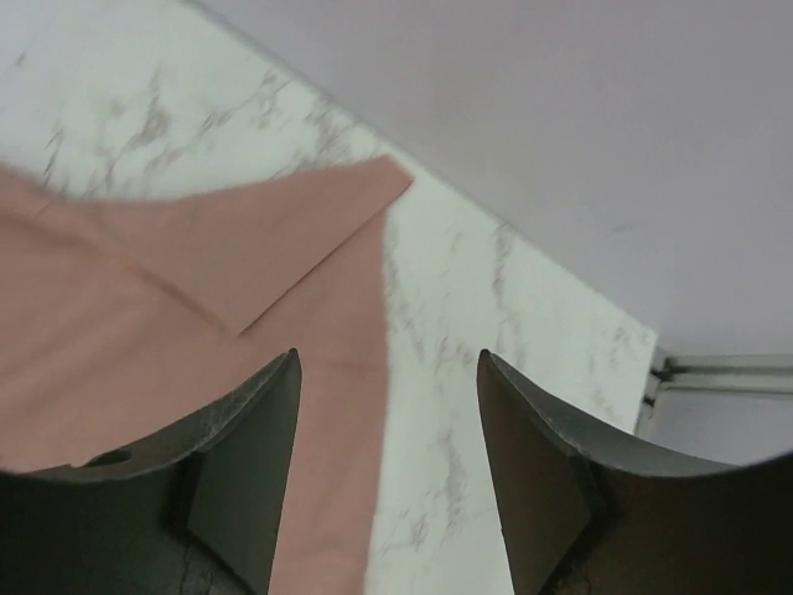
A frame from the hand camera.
How far must the jaws travel forward to reach the level of the cloth at pixel 141,309?
(A) 4 cm (B) 9 cm (C) 6 cm

B

In this picture, the cloth at pixel 141,309 is left of the gripper or right?
(A) right (B) left

B

